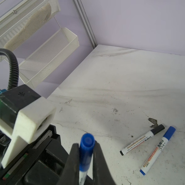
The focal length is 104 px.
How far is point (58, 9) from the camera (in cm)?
44.8
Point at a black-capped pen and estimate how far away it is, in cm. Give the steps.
Location: (142, 140)
Endpoints: (120, 153), (163, 125)
Size in pixels = sqrt((163 - 120)^2 + (153 - 125)^2) = 51 px
True size: about 13.8 cm
Depth = focal length * true size / size in pixels = 104 * 13.8 / 51 = 28.1 cm
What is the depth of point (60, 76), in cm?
70.3
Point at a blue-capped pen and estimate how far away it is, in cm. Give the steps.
Location: (157, 150)
Endpoints: (141, 173), (173, 127)
Size in pixels = sqrt((173 - 141)^2 + (173 - 127)^2) = 56 px
True size: about 13.9 cm
Depth = focal length * true size / size in pixels = 104 * 13.9 / 56 = 25.8 cm
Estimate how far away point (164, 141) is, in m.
0.263
